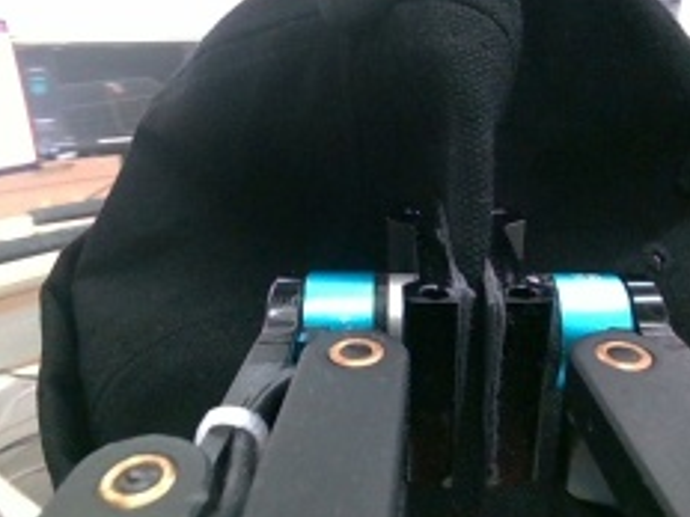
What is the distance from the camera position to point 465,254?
9.3 centimetres

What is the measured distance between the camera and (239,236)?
0.137 m

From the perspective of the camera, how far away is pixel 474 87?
9.2cm

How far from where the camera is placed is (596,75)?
0.129 meters

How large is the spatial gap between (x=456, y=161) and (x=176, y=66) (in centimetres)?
203.5

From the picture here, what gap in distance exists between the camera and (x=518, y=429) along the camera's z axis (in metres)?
0.090

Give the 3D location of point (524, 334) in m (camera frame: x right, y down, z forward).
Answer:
(0.024, 0.010, 0.086)

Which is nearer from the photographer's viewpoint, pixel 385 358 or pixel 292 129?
pixel 385 358

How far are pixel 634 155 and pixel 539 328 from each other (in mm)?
66

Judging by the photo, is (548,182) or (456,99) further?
(548,182)

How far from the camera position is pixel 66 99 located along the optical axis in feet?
5.880

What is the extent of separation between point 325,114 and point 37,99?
186.4 cm

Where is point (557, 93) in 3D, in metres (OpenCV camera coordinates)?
(0.045, -0.035, 0.131)

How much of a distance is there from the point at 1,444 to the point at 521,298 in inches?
89.67

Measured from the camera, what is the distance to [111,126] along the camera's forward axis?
1.875 metres

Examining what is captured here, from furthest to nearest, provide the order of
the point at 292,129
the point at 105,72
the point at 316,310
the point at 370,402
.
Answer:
the point at 105,72 → the point at 292,129 → the point at 316,310 → the point at 370,402

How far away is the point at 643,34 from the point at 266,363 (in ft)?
0.335

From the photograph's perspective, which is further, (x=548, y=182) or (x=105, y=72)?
(x=105, y=72)

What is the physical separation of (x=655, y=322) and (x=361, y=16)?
0.211ft

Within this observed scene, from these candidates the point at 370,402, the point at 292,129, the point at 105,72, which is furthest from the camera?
the point at 105,72

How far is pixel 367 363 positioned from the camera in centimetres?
7.2

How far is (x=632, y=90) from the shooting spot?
13.0 cm

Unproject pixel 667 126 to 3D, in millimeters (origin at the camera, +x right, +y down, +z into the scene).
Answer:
(68, -28, 130)
